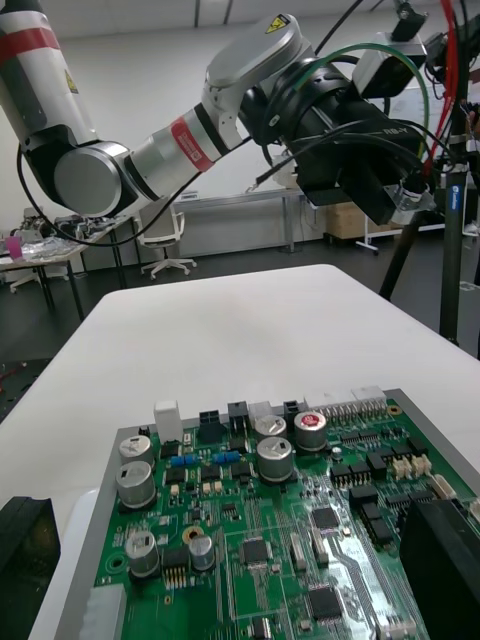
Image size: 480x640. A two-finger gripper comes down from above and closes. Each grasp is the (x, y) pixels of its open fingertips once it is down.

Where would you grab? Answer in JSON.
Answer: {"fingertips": [[256, 416], [288, 506]]}

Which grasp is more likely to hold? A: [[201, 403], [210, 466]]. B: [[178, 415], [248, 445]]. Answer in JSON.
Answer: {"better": "A", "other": "blocked"}

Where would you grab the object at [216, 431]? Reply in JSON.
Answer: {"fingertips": [[210, 404], [212, 461]]}

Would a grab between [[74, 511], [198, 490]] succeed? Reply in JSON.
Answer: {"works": true}

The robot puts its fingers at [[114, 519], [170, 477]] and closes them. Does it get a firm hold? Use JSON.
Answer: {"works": true}

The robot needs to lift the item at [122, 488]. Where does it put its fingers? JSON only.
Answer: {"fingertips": [[91, 496], [182, 495]]}

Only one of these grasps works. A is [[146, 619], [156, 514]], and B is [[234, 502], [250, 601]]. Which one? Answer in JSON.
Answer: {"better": "A", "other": "misses"}

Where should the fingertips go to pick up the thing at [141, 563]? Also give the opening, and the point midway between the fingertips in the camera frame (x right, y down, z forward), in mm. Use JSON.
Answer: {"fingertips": [[166, 601], [178, 524]], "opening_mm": 34, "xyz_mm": [-25, 98, 160]}

